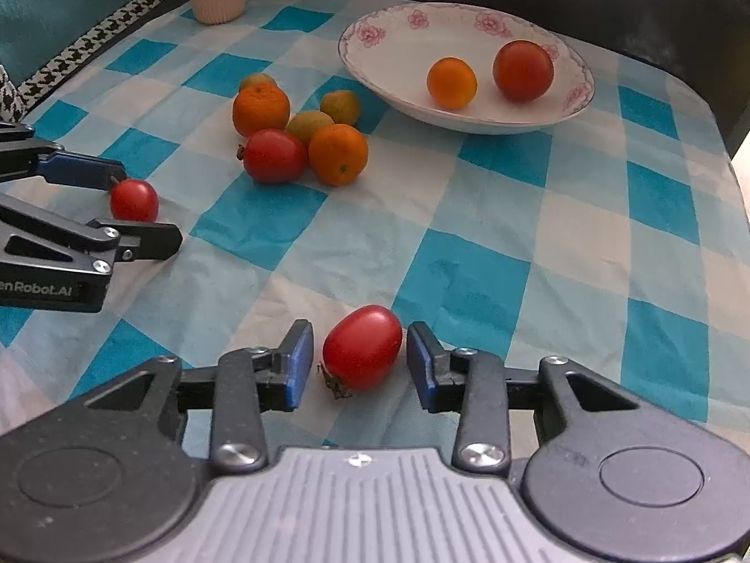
If this photo were flipped left-to-right, would the orange fruit at (339, 149) be to the left or right of the red tomato at (522, 66)?
=> right
In pixel coordinates, is x of the orange fruit at (339, 149) minus x of the red tomato at (522, 66) negative or positive?
=> negative
